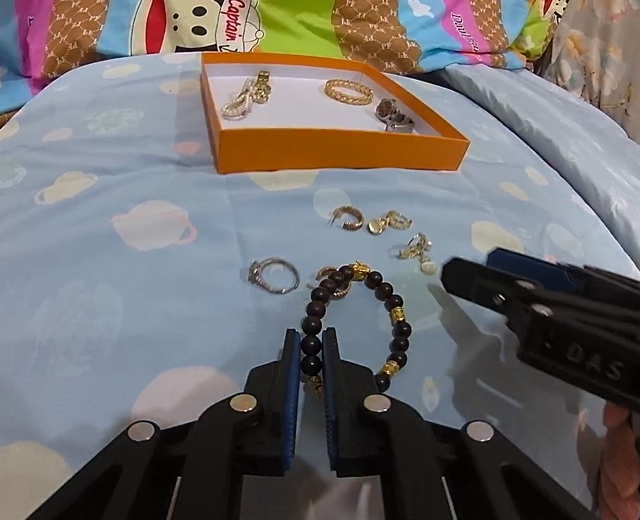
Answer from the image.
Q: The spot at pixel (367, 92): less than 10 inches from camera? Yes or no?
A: no
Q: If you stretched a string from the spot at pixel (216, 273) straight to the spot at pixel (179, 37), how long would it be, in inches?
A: roughly 17.5 inches
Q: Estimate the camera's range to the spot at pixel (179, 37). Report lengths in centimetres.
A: roughly 38.8 centimetres
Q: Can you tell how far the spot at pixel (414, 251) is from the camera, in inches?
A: roughly 7.6 inches
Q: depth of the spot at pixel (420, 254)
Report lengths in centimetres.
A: roughly 19.2 centimetres
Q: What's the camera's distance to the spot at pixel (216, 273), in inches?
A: roughly 6.1 inches
